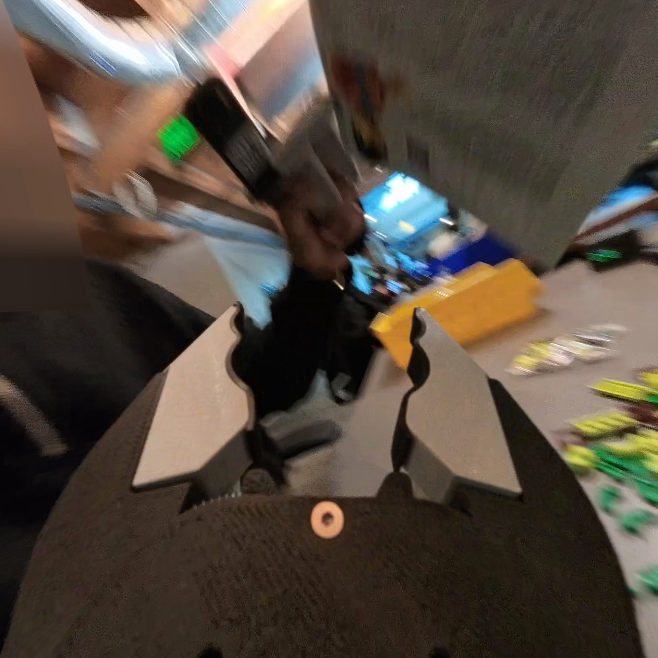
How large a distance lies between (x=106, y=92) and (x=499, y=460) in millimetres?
3467

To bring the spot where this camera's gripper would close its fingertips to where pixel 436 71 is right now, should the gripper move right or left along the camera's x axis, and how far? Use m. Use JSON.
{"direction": "right", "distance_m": 0.034}

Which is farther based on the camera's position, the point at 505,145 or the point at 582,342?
the point at 582,342

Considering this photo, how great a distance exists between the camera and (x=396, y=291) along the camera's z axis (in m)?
1.443

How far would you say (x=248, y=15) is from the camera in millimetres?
2006

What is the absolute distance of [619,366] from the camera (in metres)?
0.258

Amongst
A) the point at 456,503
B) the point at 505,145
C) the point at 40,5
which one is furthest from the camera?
the point at 40,5

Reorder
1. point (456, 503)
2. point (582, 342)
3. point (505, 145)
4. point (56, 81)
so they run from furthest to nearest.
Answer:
1. point (56, 81)
2. point (582, 342)
3. point (505, 145)
4. point (456, 503)

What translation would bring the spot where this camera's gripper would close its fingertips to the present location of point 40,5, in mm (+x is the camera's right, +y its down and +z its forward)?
(-1254, -1390, 1046)

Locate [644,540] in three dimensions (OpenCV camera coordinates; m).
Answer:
(0.153, 0.103, 0.134)

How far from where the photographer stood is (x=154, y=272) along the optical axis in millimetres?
3764

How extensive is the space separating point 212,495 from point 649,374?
0.318 metres

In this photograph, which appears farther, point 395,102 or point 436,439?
point 395,102

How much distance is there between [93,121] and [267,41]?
162.6 cm

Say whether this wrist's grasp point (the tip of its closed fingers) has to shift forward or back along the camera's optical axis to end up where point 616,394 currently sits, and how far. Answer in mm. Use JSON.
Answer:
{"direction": "forward", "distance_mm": 68}

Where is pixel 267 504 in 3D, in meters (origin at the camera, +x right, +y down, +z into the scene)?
(-0.012, 0.033, 0.052)

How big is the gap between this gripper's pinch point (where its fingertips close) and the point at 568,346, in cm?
31.6

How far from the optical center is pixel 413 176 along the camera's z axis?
135 mm

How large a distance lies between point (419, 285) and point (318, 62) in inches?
103.44

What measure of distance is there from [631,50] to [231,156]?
0.284 metres

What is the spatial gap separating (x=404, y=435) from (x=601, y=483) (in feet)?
0.618

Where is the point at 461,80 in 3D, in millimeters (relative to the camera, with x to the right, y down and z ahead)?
(40, -75, 83)

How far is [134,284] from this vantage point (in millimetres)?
365

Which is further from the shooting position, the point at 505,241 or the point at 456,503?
the point at 505,241

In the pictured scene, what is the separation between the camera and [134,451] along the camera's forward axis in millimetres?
65

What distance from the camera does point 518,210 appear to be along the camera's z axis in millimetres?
96

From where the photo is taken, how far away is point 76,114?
226.6cm
